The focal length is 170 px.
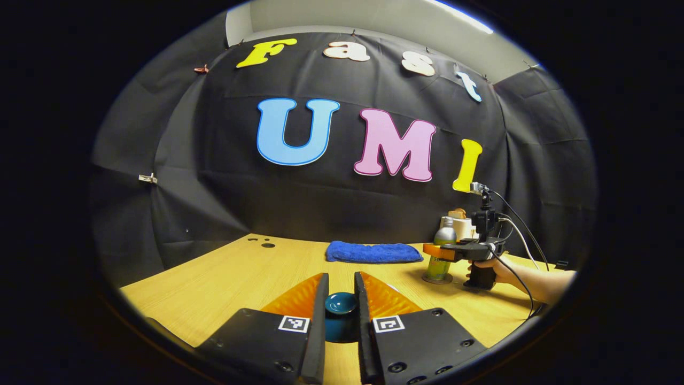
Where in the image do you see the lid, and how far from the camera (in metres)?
[340, 303], 0.098 metres

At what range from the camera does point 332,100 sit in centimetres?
66.1

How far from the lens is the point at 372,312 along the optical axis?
0.071m

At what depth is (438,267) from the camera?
0.384 m

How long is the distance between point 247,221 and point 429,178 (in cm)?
89.9

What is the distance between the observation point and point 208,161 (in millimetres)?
574

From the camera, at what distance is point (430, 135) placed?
29.22 inches

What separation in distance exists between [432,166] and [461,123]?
394mm

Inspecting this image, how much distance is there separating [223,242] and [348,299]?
2.719 ft

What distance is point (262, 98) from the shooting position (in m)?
0.583

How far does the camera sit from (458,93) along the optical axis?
723 millimetres

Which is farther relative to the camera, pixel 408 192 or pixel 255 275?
pixel 408 192

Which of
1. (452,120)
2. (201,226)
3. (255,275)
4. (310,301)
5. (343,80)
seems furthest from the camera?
(452,120)

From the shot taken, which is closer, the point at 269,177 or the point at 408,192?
the point at 269,177

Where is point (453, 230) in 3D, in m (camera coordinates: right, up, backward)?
(0.291, -0.103, -0.394)

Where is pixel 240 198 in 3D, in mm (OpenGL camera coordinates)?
(-463, -8, -660)

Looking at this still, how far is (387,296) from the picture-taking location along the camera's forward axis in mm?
90

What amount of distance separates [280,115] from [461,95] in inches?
42.75
